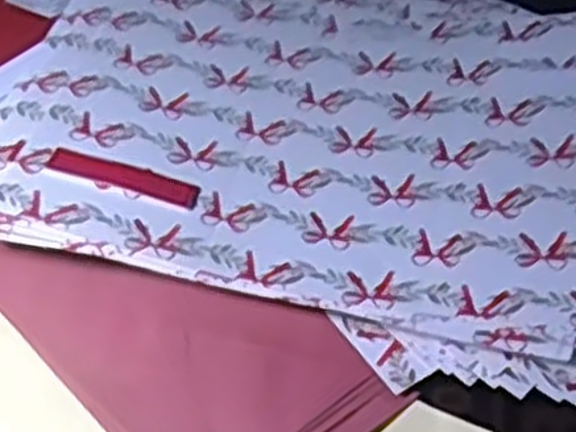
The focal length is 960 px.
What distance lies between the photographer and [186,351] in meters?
0.378

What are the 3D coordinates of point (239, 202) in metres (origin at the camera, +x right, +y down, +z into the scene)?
(-0.020, -0.006, 0.396)

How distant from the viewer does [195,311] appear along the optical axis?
1.282 ft

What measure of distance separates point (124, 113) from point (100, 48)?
48 millimetres

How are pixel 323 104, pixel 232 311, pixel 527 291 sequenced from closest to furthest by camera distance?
pixel 527 291 < pixel 232 311 < pixel 323 104

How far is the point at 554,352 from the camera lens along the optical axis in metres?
0.340

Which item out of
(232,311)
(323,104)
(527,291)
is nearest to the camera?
(527,291)

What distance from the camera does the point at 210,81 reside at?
1.462 feet

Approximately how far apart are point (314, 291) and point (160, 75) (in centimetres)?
13.9

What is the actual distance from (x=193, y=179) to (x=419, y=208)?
0.095 m

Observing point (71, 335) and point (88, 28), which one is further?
point (88, 28)

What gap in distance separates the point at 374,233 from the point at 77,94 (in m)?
0.147

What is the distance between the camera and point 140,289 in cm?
39.7

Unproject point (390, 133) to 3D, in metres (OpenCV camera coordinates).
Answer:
(0.046, -0.036, 0.423)

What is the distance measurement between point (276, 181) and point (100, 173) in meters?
0.072

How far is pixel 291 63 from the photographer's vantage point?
1.497 ft

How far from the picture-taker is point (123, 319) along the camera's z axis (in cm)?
38.8

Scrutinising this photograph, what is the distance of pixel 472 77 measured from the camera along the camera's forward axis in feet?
1.440

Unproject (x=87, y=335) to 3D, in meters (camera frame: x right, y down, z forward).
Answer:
(-0.079, 0.047, 0.384)

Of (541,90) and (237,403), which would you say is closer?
(237,403)

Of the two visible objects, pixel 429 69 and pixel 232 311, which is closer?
pixel 232 311

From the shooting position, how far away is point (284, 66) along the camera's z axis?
0.455 metres

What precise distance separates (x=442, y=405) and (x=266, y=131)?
14.5 cm
